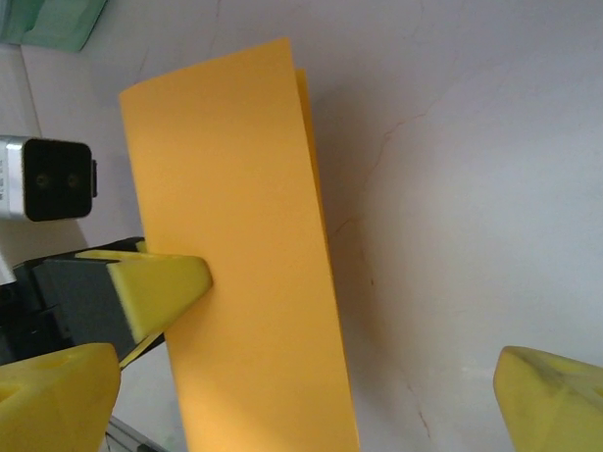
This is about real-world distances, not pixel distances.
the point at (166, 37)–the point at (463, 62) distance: 0.259 meters
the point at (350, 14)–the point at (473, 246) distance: 0.126 meters
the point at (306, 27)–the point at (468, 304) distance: 0.165 meters
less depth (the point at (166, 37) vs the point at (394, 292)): The point at (394, 292)
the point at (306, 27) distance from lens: 0.210 meters
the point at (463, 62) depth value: 0.154 meters
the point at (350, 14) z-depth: 0.188 meters
